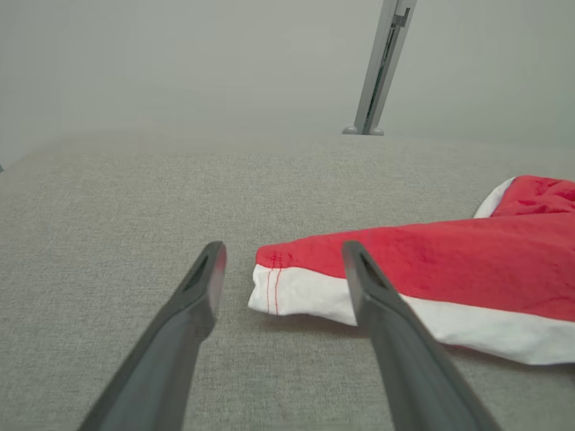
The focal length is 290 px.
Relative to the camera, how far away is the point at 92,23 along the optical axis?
54.1cm

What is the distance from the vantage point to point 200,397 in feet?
0.514

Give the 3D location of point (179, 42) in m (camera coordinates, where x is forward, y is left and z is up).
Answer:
(0.585, 0.218, 0.352)

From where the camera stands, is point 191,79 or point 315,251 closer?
point 315,251

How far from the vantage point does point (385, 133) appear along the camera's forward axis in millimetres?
764

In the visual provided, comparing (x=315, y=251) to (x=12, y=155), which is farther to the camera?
(x=12, y=155)

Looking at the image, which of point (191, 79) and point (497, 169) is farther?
point (191, 79)

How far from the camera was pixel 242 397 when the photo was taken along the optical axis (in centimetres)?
15.8

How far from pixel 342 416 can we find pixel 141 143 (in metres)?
0.353

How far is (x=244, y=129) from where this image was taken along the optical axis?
0.724m

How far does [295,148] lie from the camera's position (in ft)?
1.227

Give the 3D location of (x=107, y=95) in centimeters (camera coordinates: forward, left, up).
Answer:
(65.0, 40.4, 26.9)

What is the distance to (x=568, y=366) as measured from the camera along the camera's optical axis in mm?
184

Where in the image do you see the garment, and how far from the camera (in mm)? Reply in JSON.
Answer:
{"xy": [477, 263], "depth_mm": 180}

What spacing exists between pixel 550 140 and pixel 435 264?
3.080 ft

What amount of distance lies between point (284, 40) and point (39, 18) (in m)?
0.464

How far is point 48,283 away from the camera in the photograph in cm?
20.1

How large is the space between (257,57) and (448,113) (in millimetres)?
494
